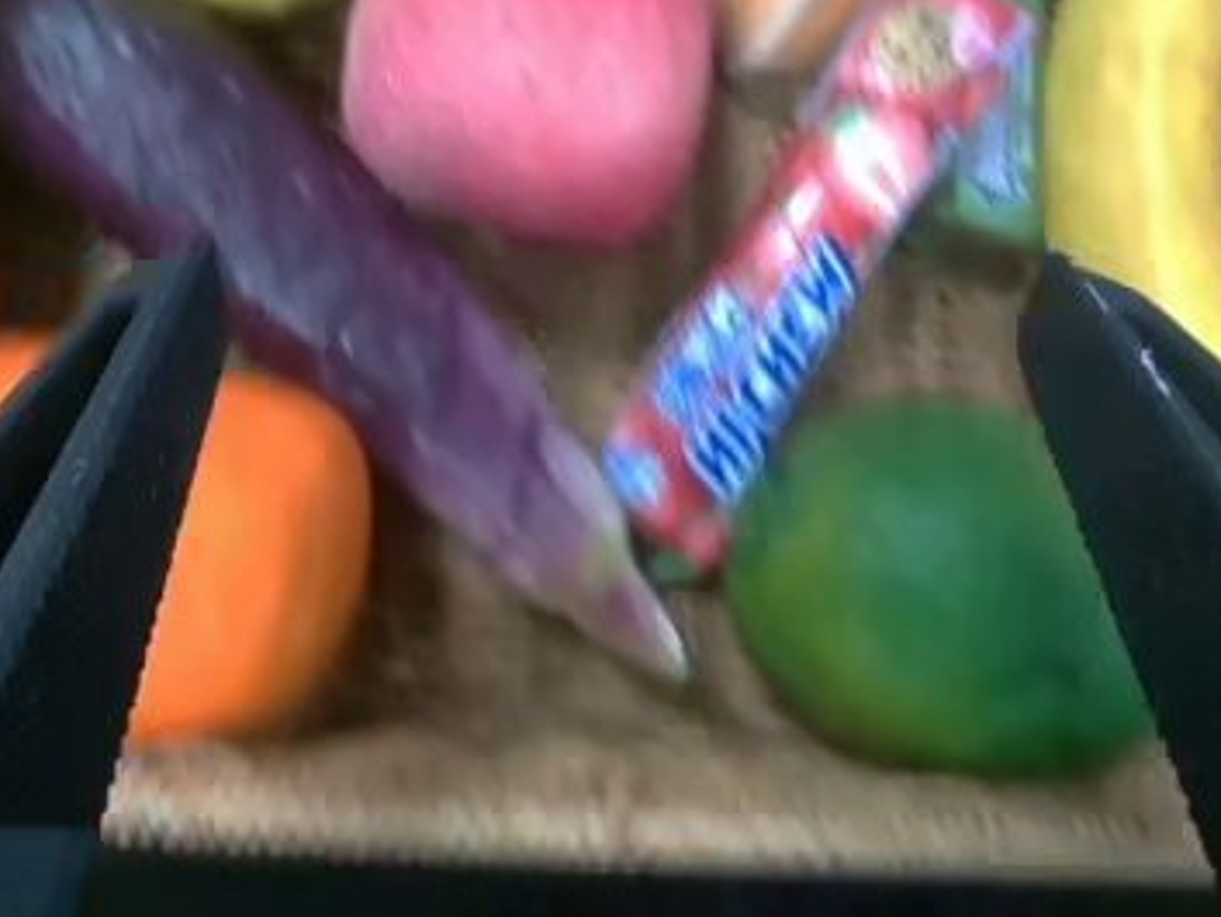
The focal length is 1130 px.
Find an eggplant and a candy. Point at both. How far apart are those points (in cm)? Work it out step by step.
Eggplant: at (143, 115), depth ≈ 19.6 cm
Candy: at (904, 98), depth ≈ 21.2 cm
Offset in the image plane ≈ 13.8 cm
Depth offset = 21.2 - 19.6 = 1.6 cm
Total distance = √(offset in the image plane² + depth offset²) = √(13.8² + 1.6²) = 13.9 cm
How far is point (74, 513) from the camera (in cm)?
9.0
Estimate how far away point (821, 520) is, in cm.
18.6
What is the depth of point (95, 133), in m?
0.195
